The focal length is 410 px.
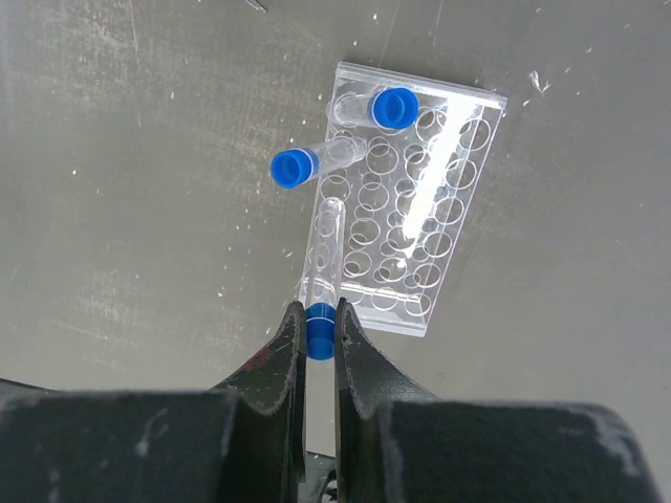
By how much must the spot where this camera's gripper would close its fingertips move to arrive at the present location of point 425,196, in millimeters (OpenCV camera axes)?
(55, -54, 85)

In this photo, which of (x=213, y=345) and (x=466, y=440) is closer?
(x=466, y=440)

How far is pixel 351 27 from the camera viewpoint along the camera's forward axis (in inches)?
7.72

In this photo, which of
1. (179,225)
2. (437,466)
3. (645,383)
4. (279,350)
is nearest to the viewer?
(437,466)

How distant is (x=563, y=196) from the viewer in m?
0.231

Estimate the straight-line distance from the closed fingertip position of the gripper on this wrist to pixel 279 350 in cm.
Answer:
5.2

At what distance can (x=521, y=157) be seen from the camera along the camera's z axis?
222 millimetres

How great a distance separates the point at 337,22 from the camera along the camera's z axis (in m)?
0.195

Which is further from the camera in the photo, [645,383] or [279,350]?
[645,383]

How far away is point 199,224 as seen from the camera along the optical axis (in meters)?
0.249

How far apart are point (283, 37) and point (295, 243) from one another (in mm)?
113

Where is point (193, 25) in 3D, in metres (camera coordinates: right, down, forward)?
(-0.069, -0.112, 0.199)

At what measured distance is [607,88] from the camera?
0.204 metres

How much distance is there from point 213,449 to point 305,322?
9.2cm

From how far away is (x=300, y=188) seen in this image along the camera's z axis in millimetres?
235

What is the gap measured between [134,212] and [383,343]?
0.598 ft

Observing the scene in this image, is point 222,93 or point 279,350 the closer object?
point 279,350

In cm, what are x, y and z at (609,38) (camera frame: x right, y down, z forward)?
(13.1, -10.3, 19.3)

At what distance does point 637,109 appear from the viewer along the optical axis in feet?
0.682

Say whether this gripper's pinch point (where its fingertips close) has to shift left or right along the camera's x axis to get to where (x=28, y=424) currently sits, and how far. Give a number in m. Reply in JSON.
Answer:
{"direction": "left", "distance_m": 0.021}

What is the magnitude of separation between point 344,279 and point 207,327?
105mm

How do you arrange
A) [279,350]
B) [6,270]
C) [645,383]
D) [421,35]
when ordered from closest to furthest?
1. [279,350]
2. [421,35]
3. [6,270]
4. [645,383]

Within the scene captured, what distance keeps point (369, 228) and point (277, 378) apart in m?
0.172

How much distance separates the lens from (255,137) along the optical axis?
0.733 feet

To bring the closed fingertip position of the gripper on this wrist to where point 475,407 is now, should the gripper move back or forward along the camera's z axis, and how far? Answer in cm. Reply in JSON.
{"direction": "back", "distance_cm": 11.5}

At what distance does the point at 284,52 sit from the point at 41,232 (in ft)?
0.622

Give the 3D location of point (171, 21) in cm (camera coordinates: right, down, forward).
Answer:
(-8.0, -11.4, 19.8)
